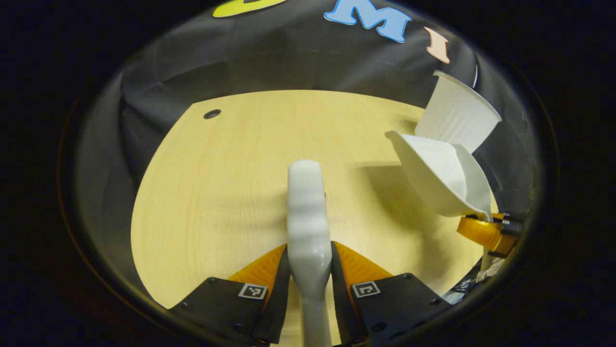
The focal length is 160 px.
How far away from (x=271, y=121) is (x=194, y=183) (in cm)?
22.6

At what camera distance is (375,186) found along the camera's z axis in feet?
0.806

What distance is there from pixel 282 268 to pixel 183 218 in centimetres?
20.1

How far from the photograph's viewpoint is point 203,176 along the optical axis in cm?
23.0

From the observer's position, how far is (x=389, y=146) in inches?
12.30

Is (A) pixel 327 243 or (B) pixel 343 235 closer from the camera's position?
(A) pixel 327 243

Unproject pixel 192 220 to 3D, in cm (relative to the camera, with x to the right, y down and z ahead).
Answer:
(-18.0, 7.9, 18.1)

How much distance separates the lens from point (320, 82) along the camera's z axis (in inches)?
17.21

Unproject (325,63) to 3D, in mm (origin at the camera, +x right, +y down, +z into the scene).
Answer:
(57, -415, 372)

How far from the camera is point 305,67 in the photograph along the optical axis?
37.7 centimetres

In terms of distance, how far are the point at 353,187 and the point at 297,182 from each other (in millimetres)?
130

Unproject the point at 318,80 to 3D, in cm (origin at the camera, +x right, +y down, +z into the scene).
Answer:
(3.6, -36.8, 42.9)

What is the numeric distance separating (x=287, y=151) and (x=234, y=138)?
125 millimetres

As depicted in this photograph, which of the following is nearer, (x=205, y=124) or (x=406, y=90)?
(x=205, y=124)

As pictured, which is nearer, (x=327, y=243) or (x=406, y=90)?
(x=327, y=243)

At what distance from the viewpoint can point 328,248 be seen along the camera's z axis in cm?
11.1

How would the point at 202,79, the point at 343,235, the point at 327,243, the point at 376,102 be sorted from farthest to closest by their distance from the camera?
the point at 376,102
the point at 202,79
the point at 343,235
the point at 327,243

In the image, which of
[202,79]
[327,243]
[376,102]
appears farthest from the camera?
[376,102]

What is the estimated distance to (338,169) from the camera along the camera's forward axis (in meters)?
0.260

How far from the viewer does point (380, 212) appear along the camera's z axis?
0.711ft

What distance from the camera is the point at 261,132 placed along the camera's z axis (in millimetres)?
305

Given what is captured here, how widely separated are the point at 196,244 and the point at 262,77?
52.4 centimetres

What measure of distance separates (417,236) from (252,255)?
0.847 ft
